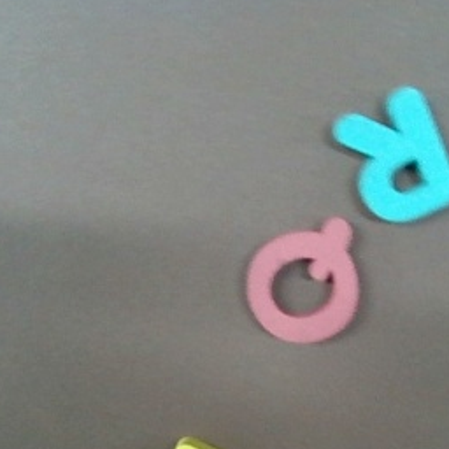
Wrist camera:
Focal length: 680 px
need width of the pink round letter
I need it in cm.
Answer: 3.1 cm
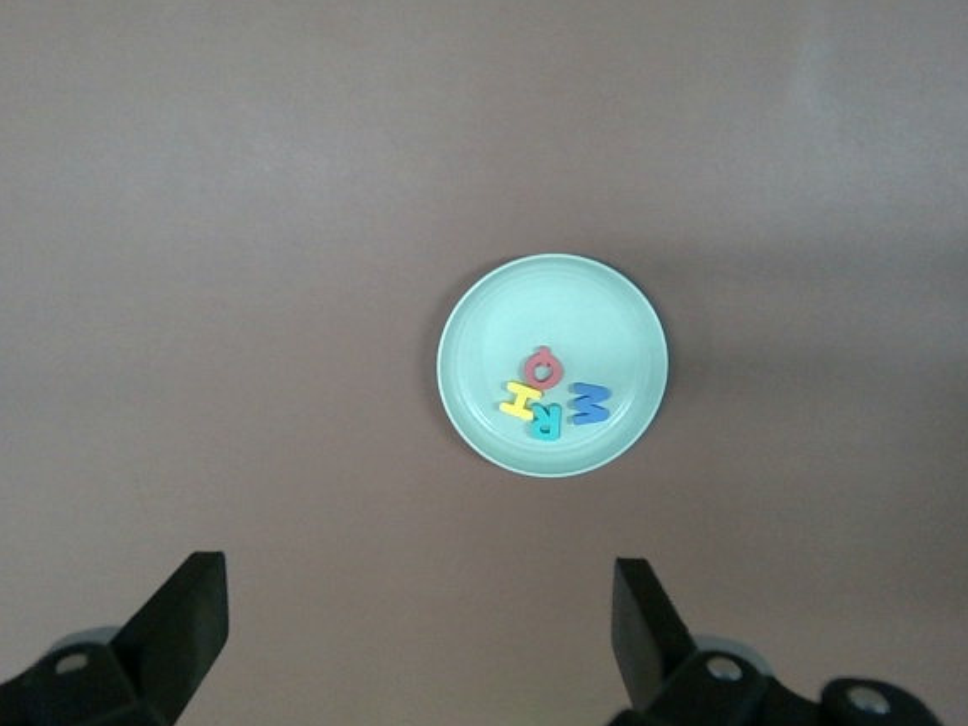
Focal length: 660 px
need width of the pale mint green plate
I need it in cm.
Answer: 20.0 cm
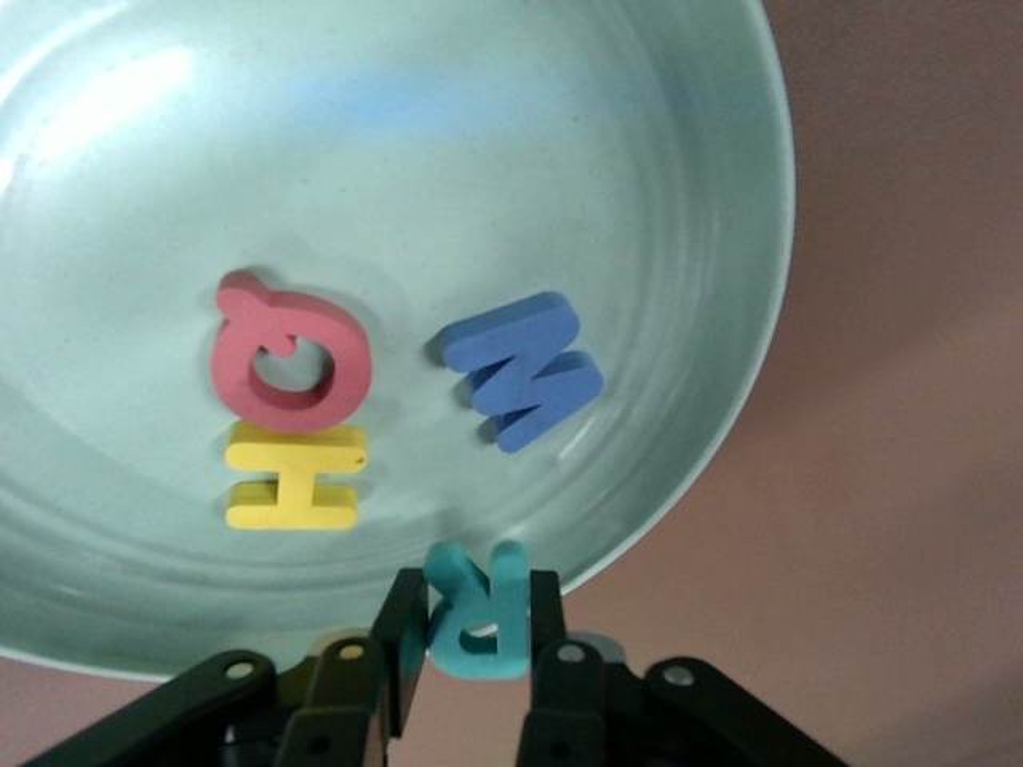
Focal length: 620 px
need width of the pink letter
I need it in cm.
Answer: 3.2 cm
